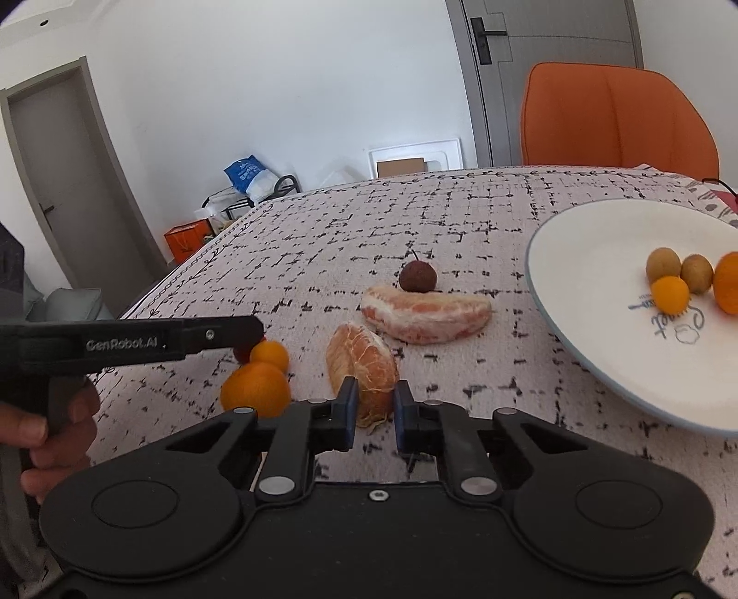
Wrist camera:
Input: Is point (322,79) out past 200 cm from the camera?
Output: No
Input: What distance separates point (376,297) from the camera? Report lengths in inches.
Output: 8.9
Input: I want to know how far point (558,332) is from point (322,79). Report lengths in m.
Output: 1.795
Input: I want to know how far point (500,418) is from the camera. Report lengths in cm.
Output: 8.4
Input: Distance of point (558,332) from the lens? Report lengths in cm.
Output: 13.2
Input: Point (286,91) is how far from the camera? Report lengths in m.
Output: 1.542
